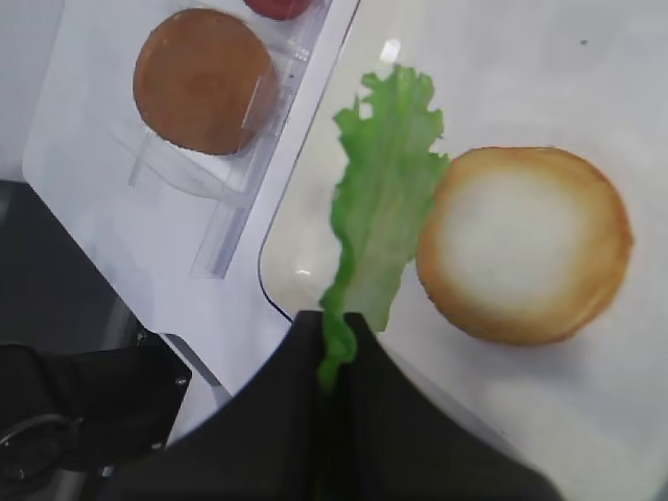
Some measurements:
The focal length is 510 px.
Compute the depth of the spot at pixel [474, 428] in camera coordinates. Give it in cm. approx. 25.5 centimeters
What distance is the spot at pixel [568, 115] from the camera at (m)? approx. 0.238 meters
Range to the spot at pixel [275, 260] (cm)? approx. 34.7 centimeters
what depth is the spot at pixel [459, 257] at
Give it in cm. approx. 24.8 centimeters
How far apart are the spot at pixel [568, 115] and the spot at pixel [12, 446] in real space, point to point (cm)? approx. 39.8 centimeters
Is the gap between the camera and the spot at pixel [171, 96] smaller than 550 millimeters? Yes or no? yes
